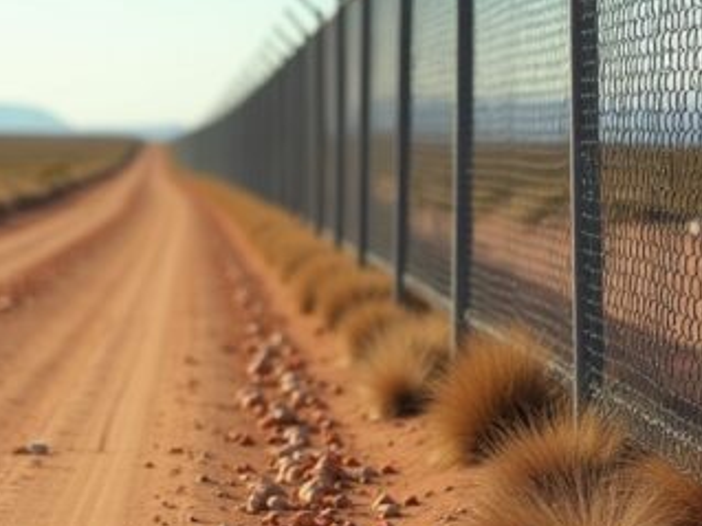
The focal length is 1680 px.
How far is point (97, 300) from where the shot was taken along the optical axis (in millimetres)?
18697

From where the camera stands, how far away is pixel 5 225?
38247 mm

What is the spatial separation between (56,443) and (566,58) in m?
3.71

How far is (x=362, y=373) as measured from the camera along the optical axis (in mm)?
10813

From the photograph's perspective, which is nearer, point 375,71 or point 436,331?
point 436,331

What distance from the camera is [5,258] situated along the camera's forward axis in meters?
25.8

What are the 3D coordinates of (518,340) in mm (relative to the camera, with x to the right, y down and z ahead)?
(863, 397, 8849)

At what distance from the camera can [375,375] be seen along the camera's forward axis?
10331 mm

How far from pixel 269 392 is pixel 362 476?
319cm

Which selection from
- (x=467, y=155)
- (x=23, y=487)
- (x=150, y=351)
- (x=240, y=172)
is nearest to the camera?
(x=23, y=487)

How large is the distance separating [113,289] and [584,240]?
13514 millimetres

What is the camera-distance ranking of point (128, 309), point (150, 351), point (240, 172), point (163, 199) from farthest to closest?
1. point (163, 199)
2. point (240, 172)
3. point (128, 309)
4. point (150, 351)

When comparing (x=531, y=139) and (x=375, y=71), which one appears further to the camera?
(x=375, y=71)

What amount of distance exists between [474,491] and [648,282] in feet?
4.65

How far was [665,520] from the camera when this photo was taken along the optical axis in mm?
5887

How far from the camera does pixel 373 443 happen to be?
31.4 ft

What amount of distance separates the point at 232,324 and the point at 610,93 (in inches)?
377

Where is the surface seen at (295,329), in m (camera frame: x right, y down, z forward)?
(-0.53, 0.63, 16.08)

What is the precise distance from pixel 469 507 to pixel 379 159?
418 inches

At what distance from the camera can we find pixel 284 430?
1006 cm

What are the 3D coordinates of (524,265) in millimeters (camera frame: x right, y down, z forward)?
(969, 10, 9528)

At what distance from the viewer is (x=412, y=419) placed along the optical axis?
9926 millimetres

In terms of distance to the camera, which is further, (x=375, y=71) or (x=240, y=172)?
(x=240, y=172)
